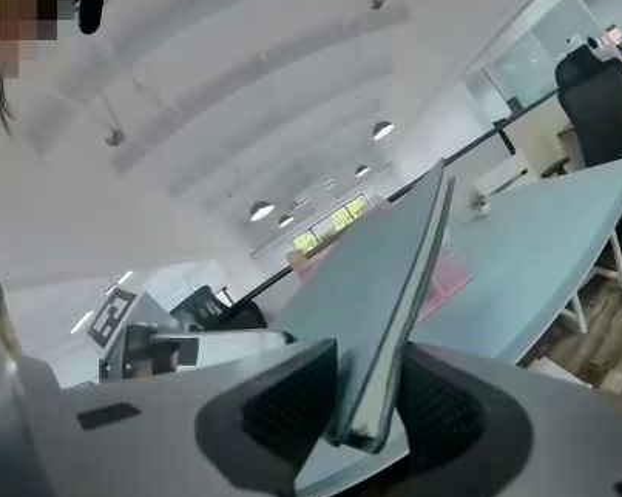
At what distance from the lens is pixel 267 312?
1.065m

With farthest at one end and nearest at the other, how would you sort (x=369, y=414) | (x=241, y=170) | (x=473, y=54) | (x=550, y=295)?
1. (x=241, y=170)
2. (x=473, y=54)
3. (x=550, y=295)
4. (x=369, y=414)

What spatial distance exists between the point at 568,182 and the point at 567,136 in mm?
1161

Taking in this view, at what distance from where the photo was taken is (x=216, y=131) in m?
3.739

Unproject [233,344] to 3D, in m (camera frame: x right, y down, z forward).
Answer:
(-0.050, 0.060, 0.145)

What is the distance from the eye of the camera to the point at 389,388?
0.091 m

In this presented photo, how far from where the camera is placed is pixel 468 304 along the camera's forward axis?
1.251ft

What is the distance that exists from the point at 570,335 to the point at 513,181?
2.807 ft

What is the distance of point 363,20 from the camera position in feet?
8.636

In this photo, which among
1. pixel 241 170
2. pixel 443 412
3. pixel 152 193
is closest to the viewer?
pixel 443 412

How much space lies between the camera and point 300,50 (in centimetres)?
289.3

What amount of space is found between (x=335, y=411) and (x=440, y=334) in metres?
0.362

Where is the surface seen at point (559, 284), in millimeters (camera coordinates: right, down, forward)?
(376, 68, 232)

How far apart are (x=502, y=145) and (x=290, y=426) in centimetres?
159.1

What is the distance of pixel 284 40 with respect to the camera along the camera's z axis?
264.9 cm

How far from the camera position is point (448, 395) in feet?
0.207

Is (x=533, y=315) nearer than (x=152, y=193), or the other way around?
(x=533, y=315)

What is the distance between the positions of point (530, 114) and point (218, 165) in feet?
15.953

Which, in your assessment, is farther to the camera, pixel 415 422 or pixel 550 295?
pixel 550 295

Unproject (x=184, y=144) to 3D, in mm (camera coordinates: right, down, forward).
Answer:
(-2159, -1653, 3577)

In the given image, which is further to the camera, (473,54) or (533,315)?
(473,54)

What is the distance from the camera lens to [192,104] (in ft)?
9.786

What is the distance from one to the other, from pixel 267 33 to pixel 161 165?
266.8 cm
